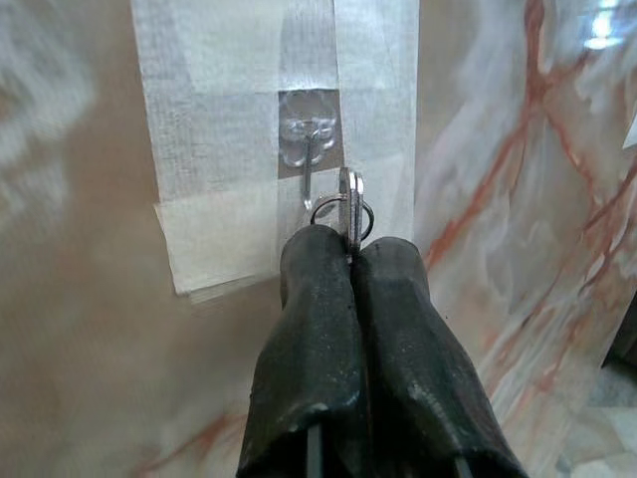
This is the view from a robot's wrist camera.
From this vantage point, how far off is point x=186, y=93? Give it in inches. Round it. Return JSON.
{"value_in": 4}
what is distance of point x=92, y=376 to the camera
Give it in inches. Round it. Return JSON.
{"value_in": 4}
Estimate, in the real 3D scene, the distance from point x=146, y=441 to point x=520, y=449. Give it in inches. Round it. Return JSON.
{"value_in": 18}
